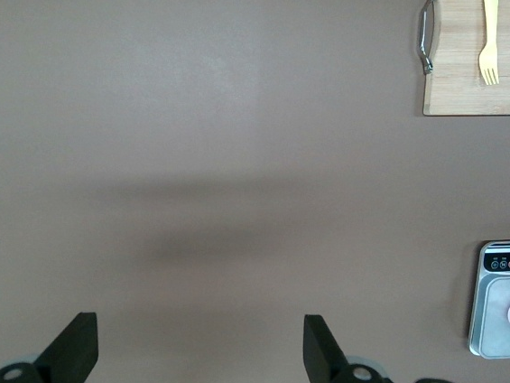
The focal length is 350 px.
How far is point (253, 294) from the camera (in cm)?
56.2
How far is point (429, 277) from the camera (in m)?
0.58
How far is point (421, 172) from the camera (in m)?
0.54
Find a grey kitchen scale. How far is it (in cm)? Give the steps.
Location: (488, 340)
Edge pixels: (489, 242), (489, 358)
Size in the image = 358 - 242 = 116 px
Physical size: about 19.5 cm
Distance = focal length * physical size / size in the image = 350 * 19.5 / 116 = 58.8 cm
